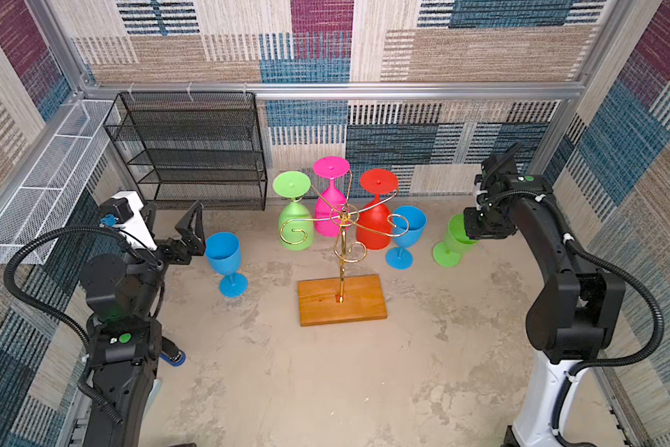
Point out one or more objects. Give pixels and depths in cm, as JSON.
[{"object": "pink wine glass", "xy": [332, 211], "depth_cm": 76.8}, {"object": "wooden rack base", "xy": [334, 299], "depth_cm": 98.9}, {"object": "blue stapler", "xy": [170, 352], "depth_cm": 87.5}, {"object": "black mesh shelf", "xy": [181, 145], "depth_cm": 110.5}, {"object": "red wine glass", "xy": [374, 223], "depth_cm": 84.0}, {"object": "gold wire glass rack", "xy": [292, 229], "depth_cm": 84.1}]
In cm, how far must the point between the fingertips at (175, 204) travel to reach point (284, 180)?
22.0
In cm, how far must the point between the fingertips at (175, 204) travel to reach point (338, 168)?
33.0
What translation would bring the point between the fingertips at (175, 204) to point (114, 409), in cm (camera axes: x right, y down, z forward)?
0.7, 26.0, -21.7
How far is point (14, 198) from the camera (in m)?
0.702
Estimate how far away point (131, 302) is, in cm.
54.6
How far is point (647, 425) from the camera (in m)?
0.817
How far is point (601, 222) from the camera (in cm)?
92.4
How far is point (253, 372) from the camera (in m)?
0.901
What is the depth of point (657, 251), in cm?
77.1
